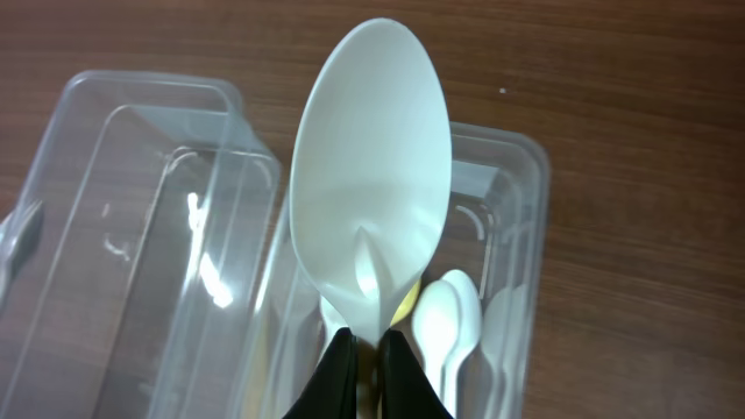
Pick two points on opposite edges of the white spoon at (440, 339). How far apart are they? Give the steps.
Real size ≈ 2.9 cm
Opposite edges: (416, 339), (456, 339)
Size in pixels = 456 - 416 = 40 px
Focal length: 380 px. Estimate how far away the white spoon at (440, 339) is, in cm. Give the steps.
Depth = focal length × real size / size in pixels = 380 × 2.9 / 40 = 27.6 cm
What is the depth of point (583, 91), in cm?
30.1
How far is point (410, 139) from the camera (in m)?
0.132
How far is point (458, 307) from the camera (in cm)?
26.6
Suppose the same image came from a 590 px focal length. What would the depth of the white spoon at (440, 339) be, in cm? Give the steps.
Depth = focal length × real size / size in pixels = 590 × 2.9 / 40 = 42.8 cm
